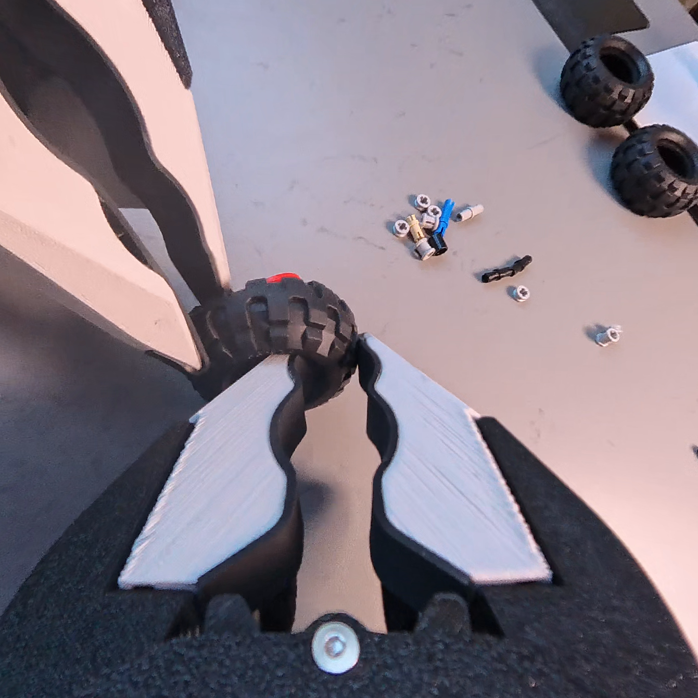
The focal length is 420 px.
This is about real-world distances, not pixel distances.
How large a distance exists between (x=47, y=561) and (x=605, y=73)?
1.130ft

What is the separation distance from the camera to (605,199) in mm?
266

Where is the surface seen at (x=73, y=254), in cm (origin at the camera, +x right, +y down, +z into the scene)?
(-5.7, -1.9, 8.8)

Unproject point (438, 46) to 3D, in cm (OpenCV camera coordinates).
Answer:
(5.4, -18.0, 26.9)

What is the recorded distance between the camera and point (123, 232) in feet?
0.320

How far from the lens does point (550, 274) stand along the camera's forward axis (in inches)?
9.01

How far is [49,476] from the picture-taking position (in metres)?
0.129

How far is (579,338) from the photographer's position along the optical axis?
219mm

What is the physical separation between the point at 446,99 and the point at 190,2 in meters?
0.142

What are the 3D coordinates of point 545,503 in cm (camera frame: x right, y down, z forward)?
(3.5, 2.8, 7.4)

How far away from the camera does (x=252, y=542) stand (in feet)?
0.214

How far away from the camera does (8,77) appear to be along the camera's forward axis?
0.361ft

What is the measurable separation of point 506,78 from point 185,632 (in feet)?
1.073

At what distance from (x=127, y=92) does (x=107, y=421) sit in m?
0.098

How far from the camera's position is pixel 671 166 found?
273 millimetres

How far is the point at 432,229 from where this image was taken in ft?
0.697
